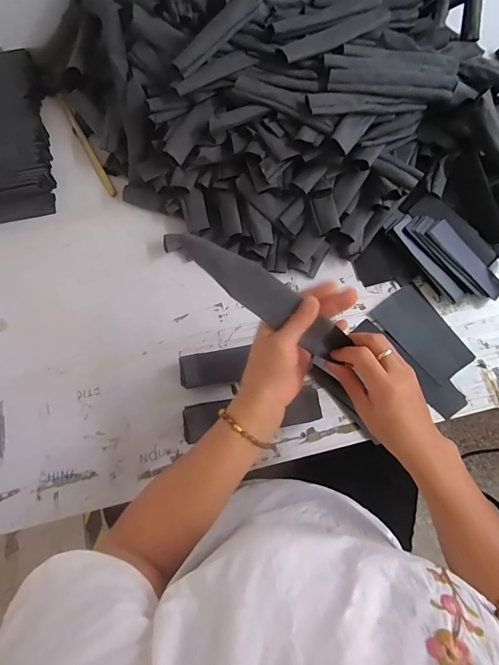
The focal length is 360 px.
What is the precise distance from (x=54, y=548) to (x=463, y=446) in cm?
144.6

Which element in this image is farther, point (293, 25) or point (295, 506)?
point (293, 25)

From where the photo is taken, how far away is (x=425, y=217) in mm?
599

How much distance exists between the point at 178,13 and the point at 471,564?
81.1 cm

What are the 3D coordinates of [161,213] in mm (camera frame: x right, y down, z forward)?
(-158, -215, 629)

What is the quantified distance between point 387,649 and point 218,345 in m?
0.404

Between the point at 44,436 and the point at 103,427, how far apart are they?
0.282ft

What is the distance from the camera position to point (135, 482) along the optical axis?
0.529 m

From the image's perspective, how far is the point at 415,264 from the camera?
597mm

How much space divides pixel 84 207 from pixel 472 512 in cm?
71.6

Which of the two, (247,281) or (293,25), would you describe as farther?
(293,25)

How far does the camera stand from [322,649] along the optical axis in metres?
0.231

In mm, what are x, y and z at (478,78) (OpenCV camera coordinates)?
(365, -409, 553)

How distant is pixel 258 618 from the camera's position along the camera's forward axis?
0.240 meters

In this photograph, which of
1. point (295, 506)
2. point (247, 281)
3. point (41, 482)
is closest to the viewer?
point (247, 281)

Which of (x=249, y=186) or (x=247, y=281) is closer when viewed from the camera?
(x=247, y=281)

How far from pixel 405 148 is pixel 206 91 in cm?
34.7

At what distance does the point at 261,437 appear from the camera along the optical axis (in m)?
0.391

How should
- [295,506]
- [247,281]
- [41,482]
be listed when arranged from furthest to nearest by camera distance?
[41,482] > [295,506] > [247,281]

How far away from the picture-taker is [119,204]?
646 mm

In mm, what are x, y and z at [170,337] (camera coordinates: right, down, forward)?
(-129, 6, 584)

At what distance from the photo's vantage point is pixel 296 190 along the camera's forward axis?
1.885ft

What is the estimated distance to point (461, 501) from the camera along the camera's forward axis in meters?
0.364
